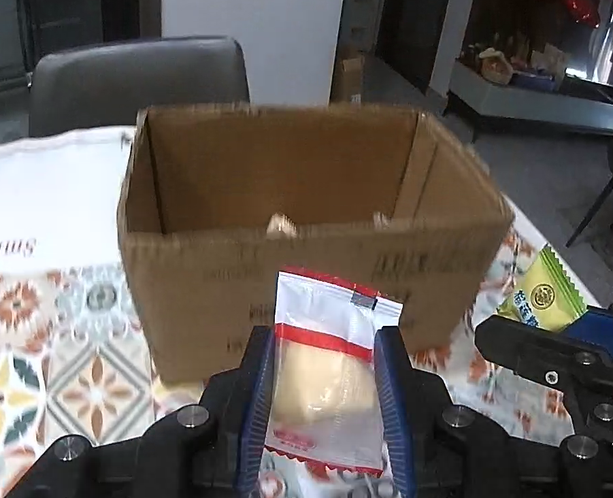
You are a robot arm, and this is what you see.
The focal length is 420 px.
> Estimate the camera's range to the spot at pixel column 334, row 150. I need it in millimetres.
It's about 344 millimetres away.
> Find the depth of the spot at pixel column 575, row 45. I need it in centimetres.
Maybe 219 centimetres.
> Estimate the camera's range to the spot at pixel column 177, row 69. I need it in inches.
Roughly 24 inches.
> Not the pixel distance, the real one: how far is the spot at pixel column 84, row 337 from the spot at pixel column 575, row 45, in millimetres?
Looks like 3125 millimetres.
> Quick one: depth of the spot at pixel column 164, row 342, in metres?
Estimated at 0.25 metres.
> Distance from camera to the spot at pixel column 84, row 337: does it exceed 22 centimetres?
Yes
